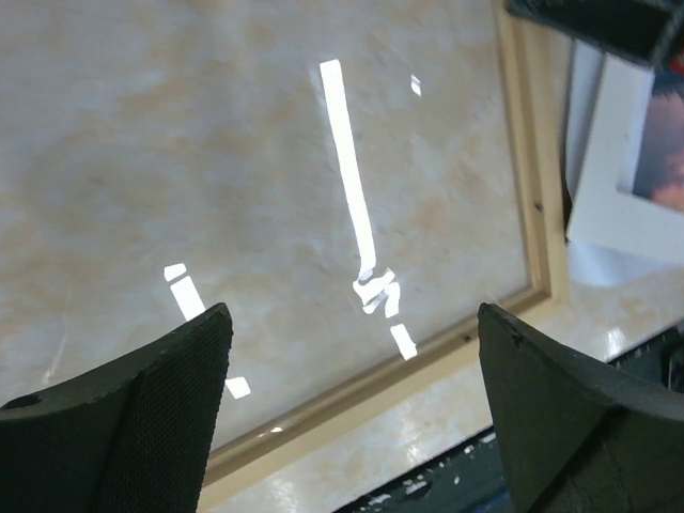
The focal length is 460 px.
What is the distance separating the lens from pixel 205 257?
0.736 ft

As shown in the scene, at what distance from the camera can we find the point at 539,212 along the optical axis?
0.292 meters

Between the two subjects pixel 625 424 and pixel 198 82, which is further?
pixel 198 82

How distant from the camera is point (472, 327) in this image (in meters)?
0.303

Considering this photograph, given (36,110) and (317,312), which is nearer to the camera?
(36,110)

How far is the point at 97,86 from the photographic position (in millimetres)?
187

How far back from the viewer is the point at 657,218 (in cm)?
33.6

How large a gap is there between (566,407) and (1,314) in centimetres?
21.9

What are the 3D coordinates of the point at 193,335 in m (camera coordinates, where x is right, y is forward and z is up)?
(-0.037, 0.115, -0.019)

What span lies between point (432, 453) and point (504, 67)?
25.7 cm

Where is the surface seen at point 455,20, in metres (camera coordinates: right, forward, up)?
(0.059, 0.237, 0.123)

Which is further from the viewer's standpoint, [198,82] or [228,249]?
[228,249]

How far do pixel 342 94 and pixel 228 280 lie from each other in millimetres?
108

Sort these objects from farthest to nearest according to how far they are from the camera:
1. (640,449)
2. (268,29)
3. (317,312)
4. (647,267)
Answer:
1. (647,267)
2. (317,312)
3. (268,29)
4. (640,449)

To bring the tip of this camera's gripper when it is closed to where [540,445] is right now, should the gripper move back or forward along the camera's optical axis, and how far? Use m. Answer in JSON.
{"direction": "back", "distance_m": 0.052}

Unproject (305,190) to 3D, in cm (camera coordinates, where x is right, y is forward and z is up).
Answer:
(-1.8, 23.3, 3.3)

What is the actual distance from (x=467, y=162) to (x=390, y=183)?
5.0 cm

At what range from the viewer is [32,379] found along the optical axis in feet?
0.691

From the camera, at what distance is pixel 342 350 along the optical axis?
27.0 cm

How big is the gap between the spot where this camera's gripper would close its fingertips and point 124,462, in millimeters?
82

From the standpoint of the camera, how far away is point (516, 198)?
28.6cm

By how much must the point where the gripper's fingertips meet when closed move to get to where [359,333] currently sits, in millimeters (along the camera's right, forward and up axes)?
(6, 122, -26)

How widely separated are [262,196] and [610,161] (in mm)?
233

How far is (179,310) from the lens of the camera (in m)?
0.227

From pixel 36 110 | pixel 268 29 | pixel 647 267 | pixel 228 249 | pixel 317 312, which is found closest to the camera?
pixel 36 110

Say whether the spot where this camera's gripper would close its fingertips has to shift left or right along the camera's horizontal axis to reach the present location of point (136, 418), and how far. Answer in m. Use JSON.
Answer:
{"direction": "left", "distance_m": 0.042}

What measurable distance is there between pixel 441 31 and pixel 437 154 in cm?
6.3
